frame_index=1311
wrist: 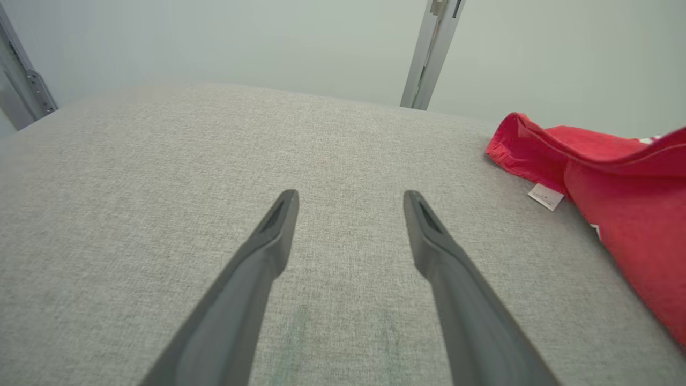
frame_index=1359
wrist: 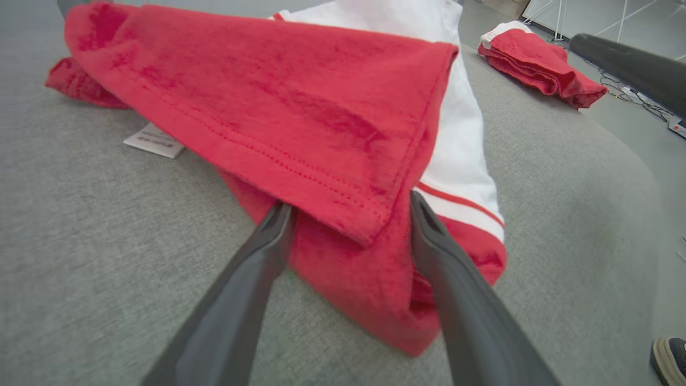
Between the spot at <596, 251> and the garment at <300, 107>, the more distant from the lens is the spot at <596, 251>.
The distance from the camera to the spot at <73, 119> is 5.2 in.
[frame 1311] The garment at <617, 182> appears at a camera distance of 8.0 in.
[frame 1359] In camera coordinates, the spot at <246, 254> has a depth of 2.9 in.
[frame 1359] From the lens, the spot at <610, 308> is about 5.9 in away.
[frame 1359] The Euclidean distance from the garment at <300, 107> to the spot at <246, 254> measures 2.4 in.
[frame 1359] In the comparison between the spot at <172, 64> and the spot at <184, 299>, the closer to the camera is the spot at <184, 299>.
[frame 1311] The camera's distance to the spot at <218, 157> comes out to 9.4 in.
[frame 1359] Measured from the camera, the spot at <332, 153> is 3.9 in away.
